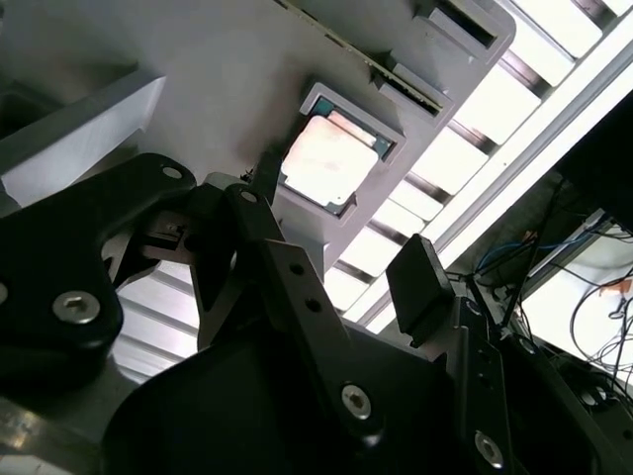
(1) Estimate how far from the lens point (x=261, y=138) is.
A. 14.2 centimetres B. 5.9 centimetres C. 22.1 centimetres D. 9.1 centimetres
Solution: C. 22.1 centimetres
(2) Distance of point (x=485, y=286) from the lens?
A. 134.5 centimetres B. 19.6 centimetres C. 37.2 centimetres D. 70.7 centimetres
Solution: A. 134.5 centimetres
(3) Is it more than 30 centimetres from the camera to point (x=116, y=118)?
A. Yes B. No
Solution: B. No
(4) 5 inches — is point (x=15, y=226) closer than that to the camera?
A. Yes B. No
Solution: A. Yes
